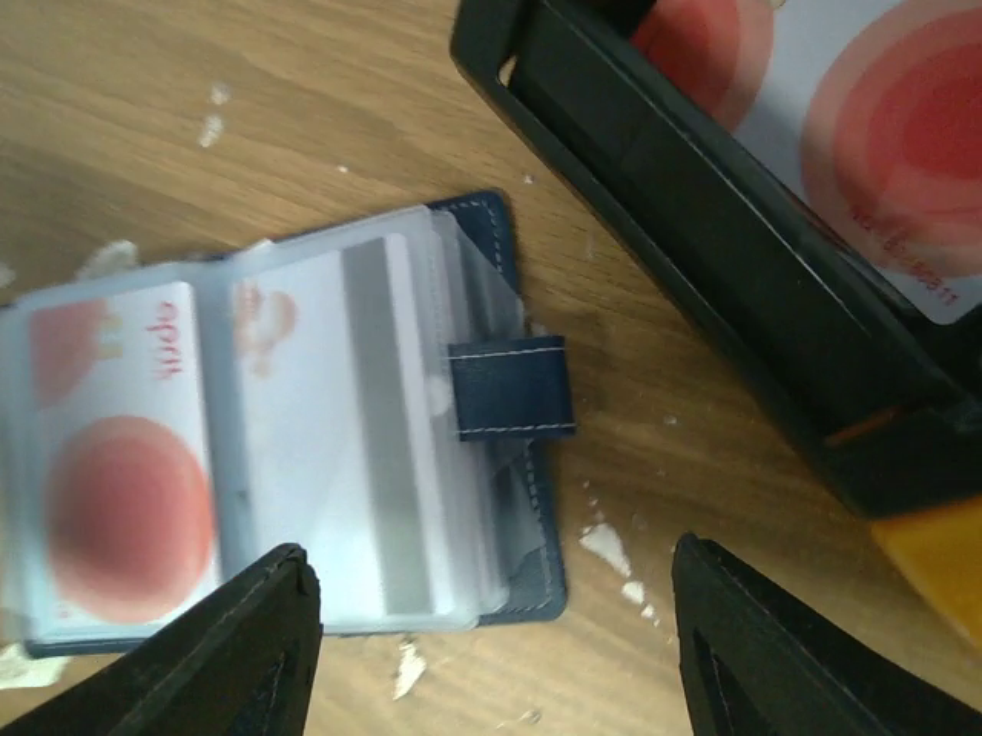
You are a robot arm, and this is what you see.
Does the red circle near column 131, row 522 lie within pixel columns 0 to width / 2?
yes
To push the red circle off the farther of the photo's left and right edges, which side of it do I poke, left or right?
left
